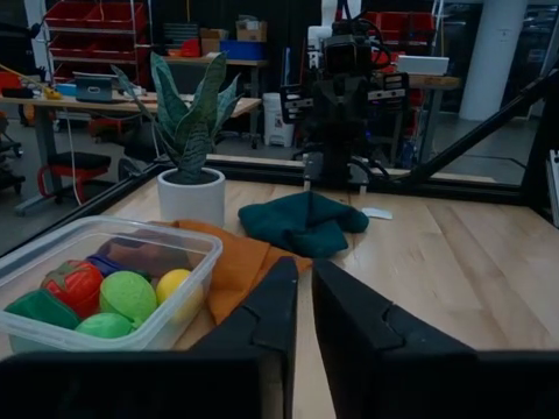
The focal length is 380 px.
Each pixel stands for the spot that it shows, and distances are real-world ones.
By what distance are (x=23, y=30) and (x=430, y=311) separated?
4.035 m

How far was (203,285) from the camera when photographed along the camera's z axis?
0.349m

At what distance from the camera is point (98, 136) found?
4.373 m

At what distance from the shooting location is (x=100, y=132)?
4384 millimetres

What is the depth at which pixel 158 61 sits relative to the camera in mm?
527

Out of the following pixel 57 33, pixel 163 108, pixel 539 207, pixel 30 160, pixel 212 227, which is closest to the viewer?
pixel 212 227

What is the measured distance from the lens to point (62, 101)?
2559mm

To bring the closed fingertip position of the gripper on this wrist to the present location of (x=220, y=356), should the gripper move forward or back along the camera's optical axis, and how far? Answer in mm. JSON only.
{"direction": "back", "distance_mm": 74}

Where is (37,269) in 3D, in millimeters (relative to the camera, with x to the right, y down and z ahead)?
(-229, 57, 349)

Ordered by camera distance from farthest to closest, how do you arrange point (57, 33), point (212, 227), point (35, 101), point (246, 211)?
point (57, 33), point (35, 101), point (246, 211), point (212, 227)

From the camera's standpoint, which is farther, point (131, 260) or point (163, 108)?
point (163, 108)

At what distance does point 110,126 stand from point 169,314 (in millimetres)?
4702

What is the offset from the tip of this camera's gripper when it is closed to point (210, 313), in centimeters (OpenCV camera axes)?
(-7.6, 8.3, 26.1)

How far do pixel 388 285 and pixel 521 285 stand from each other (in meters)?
0.168

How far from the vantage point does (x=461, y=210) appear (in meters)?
0.686

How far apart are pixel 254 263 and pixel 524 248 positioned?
428mm

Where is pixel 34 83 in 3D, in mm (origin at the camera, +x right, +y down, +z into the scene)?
(-1837, -947, 2766)

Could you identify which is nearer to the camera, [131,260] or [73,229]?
[73,229]

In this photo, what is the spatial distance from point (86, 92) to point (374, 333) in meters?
2.998

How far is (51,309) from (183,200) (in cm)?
24.2

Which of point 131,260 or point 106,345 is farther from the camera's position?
point 131,260

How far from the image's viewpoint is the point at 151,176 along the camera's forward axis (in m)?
0.771

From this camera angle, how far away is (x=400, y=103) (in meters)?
0.552

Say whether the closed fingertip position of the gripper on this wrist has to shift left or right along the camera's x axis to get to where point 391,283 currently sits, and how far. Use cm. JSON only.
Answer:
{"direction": "right", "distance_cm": 12.4}

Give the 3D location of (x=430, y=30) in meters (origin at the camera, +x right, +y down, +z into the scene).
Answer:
(1.789, -2.124, 4.517)

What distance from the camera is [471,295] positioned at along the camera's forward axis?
0.432 meters

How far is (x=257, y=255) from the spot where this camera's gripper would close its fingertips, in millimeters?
282
